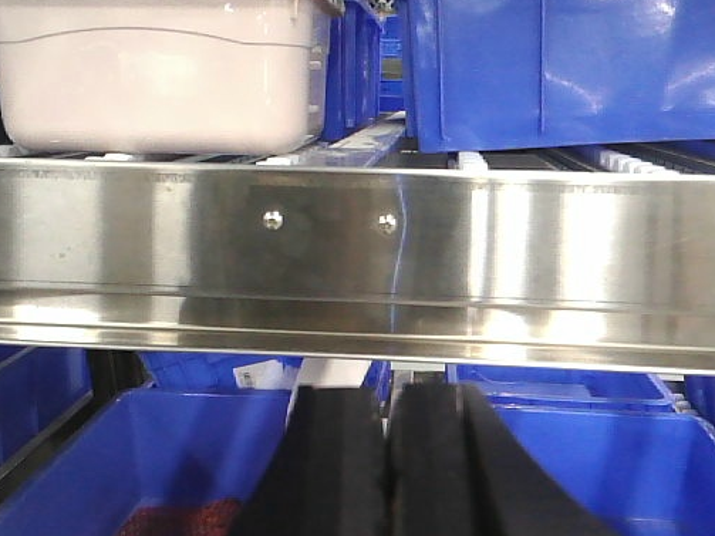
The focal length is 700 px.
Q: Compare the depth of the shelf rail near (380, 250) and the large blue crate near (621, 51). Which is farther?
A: That's the large blue crate.
